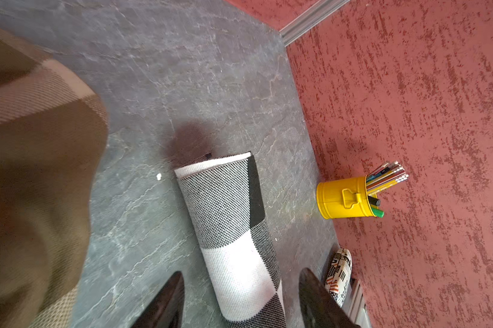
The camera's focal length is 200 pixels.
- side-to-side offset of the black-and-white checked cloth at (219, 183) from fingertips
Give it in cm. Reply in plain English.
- Relative to the jaws, the side-to-side position of the black-and-white checked cloth at (219, 183) is 2.2 cm to the left.
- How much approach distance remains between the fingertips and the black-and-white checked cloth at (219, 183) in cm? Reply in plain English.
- In the gripper's forward direction, the gap from the tips to the black-and-white checked cloth at (219, 183) measures 10.3 cm.
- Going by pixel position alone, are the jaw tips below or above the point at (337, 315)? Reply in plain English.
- The jaw tips appear above the point at (337, 315) in the image.
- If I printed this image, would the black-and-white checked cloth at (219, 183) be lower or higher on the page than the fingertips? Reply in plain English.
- The black-and-white checked cloth at (219, 183) is higher in the image.
